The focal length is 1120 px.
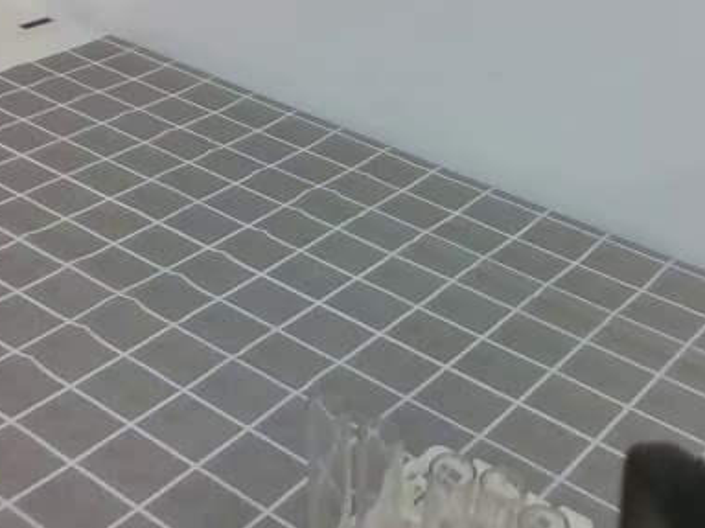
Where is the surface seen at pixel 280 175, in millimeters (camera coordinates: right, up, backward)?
(-51, 63, -793)

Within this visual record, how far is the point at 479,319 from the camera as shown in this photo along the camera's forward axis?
2.179 feet

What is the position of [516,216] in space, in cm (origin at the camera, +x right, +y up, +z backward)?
(11.3, 3.3, -77.5)

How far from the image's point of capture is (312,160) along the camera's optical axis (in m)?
0.817

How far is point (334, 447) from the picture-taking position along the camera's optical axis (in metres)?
0.550

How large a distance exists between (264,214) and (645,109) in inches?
9.98

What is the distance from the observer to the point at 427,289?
68.6cm

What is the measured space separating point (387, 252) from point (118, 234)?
0.562ft

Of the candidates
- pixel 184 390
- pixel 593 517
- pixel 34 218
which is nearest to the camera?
pixel 593 517

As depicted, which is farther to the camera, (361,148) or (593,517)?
(361,148)

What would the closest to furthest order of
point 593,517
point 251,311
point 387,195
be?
point 593,517
point 251,311
point 387,195

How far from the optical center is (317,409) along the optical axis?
1.892 feet

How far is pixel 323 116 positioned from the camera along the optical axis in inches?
34.45

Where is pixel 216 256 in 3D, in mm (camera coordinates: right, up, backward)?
(-85, 5, -697)

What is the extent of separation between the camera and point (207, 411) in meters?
0.571

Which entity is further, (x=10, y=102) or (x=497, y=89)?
(x=10, y=102)

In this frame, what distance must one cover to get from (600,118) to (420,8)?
0.488ft

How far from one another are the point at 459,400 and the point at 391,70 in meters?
0.309

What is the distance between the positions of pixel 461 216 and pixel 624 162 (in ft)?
0.369

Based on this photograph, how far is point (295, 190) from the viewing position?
777 millimetres

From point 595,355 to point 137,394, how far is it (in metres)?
0.260

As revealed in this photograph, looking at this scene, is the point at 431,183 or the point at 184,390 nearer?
the point at 184,390

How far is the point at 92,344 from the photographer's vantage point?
61.0 centimetres
